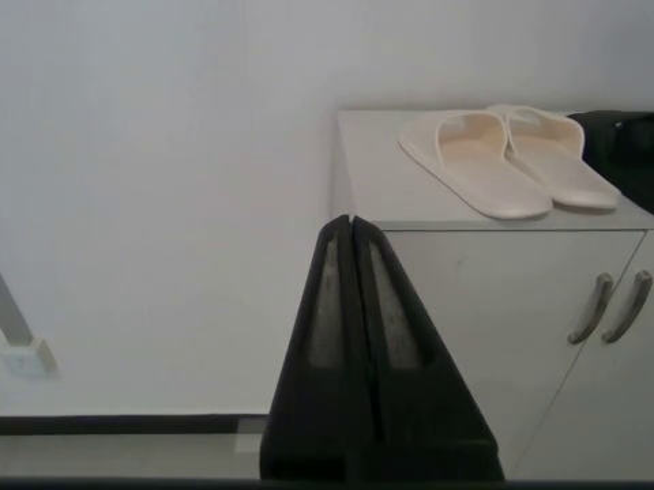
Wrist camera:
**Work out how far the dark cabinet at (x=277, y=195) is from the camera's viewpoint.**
The camera can't see the dark cabinet from here.

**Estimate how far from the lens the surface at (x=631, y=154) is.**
approximately 41.5 cm

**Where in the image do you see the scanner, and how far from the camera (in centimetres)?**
I don't see the scanner anywhere in the frame.

